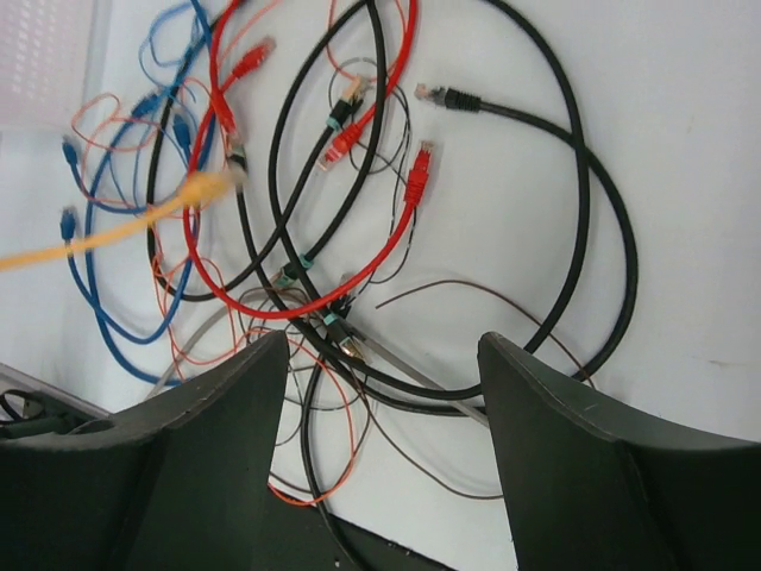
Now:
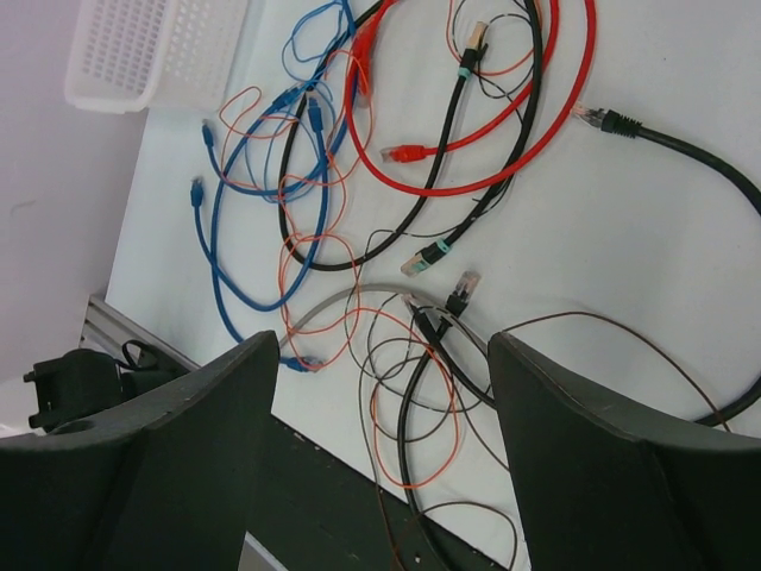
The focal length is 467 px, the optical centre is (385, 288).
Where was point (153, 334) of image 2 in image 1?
[38, 379]
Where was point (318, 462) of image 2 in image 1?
hidden
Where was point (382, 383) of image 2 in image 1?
hidden
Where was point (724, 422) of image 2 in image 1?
[589, 378]
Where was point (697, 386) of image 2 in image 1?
[564, 344]
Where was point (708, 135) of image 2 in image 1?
[542, 103]
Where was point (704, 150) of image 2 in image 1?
[541, 118]
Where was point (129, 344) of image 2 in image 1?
[7, 394]
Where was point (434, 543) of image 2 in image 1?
[350, 543]
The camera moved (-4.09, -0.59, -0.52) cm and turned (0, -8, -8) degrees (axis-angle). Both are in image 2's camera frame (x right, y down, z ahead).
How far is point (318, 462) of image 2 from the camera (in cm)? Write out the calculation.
In image 1: hidden, so can't triangulate
Depth by eye ≈ 42.1 cm
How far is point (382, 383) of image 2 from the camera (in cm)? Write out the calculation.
In image 1: hidden, so can't triangulate
Depth by eye ≈ 38.8 cm
